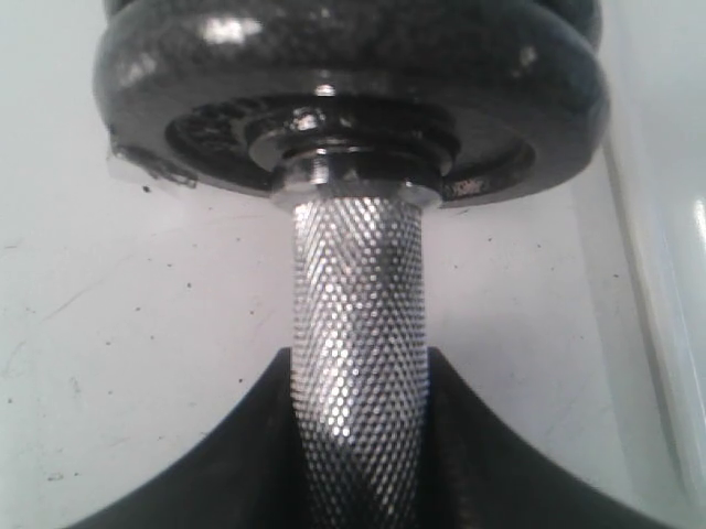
(1) From where the camera stands, is the spot at [207, 196] or the bar at [360, 320] closer?
Solution: bar at [360, 320]
(2) Is the spot at [107, 164] further away from the camera than the spot at [642, 247]? Return a boolean.
Solution: False
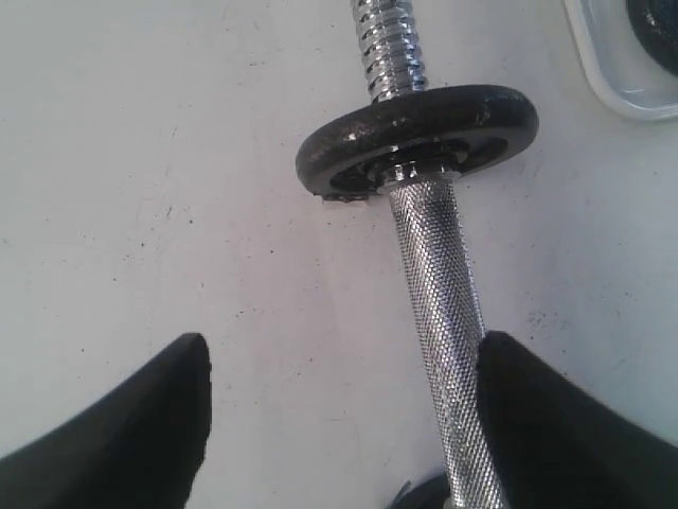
(3) From where the camera stands, is the spot at [359, 176] or the spot at [156, 314] closer?
Solution: spot at [359, 176]
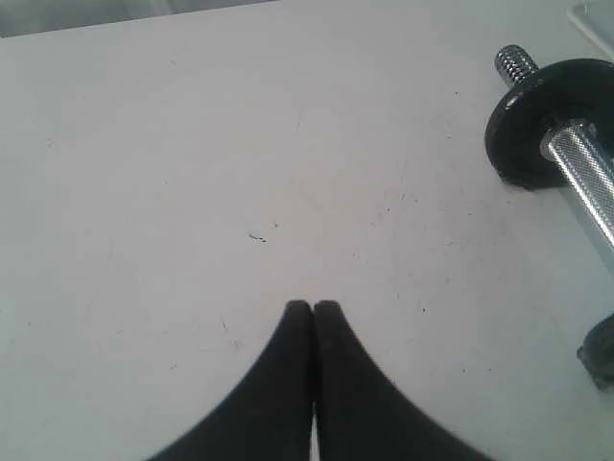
(4) From where the camera stands, is the dumbbell bar at [584, 178] or the spot at [194, 125] closer?
Solution: dumbbell bar at [584, 178]
